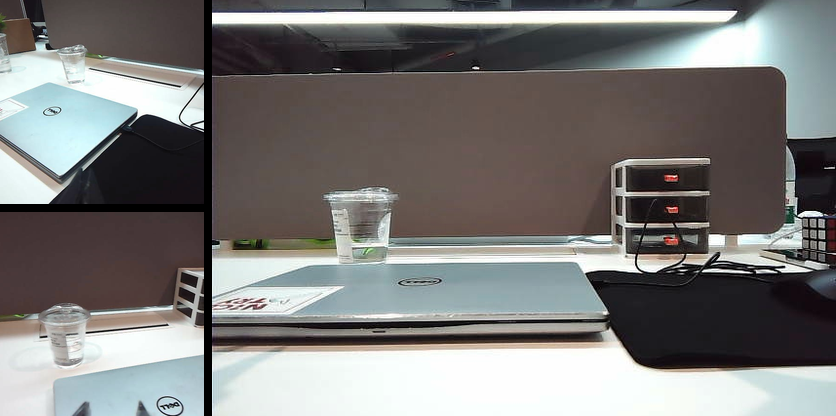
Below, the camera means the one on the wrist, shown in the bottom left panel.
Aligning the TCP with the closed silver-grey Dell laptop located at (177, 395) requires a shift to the right.
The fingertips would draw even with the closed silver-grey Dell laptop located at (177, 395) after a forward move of 7 in.
